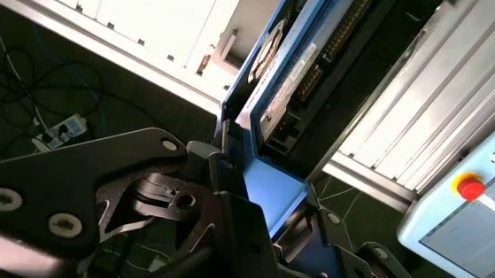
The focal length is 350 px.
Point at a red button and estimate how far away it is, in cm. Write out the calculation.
Position in the image: (470, 187)
Opposite edges: (462, 179), (478, 196)
Apparent span = √((478 − 462)² + (196 − 179)²) = 23 px
Real span ≈ 3.0 cm
Depth = focal length × real span / apparent span = 350 × 3.0 / 23 = 45.7 cm
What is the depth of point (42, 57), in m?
1.254
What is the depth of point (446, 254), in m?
0.537
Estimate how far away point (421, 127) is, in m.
0.472
